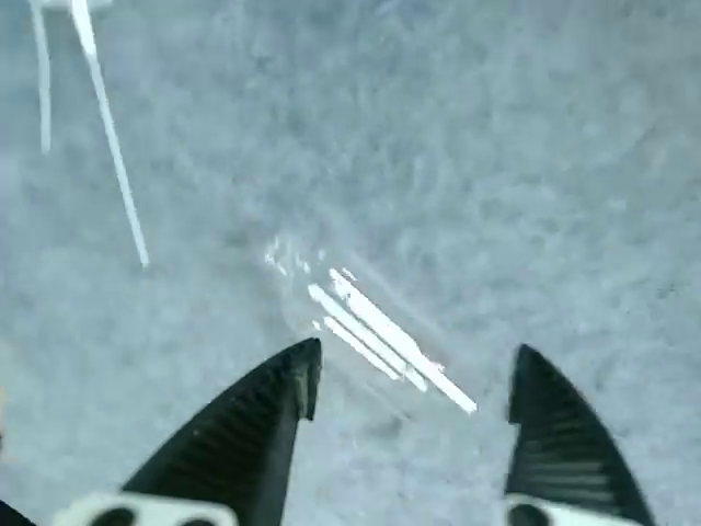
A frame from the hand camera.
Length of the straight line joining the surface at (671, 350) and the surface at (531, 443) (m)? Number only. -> 0.207
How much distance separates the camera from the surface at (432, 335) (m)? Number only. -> 0.239
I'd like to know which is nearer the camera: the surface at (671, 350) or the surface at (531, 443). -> surface at (531, 443)
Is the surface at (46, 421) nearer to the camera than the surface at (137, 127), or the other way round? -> surface at (137, 127)
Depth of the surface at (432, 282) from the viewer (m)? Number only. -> 0.227
